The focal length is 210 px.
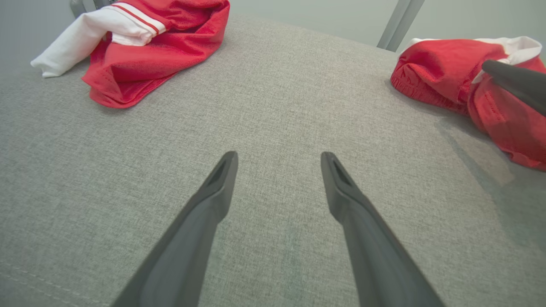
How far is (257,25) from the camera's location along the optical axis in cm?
35.0

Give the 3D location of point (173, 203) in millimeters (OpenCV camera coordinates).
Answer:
(-69, 39, 145)

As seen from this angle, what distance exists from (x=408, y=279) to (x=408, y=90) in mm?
258

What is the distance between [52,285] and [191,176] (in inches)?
3.95

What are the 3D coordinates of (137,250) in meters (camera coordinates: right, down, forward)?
(-0.084, 0.065, 0.127)

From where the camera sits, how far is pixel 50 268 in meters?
0.116

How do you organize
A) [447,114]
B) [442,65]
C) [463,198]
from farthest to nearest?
[447,114] → [442,65] → [463,198]

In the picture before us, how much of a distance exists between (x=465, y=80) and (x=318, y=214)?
0.214m

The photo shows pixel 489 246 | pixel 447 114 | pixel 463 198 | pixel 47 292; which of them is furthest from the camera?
pixel 447 114

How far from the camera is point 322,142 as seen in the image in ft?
0.625

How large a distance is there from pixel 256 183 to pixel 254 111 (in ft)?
0.251

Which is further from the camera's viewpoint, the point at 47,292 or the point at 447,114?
the point at 447,114

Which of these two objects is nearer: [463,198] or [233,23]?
[463,198]

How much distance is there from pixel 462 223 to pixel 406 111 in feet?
0.418

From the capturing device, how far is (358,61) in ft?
1.017

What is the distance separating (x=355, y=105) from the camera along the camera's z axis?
0.752 ft

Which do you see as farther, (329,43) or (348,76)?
(329,43)

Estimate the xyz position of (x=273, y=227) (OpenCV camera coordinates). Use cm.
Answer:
(0.1, 5.6, 14.4)

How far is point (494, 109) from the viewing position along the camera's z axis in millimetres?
202

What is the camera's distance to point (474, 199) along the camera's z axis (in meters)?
0.173

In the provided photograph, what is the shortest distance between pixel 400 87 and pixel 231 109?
0.209 metres

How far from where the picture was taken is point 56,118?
17.2cm

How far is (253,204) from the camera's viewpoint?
15.1 centimetres
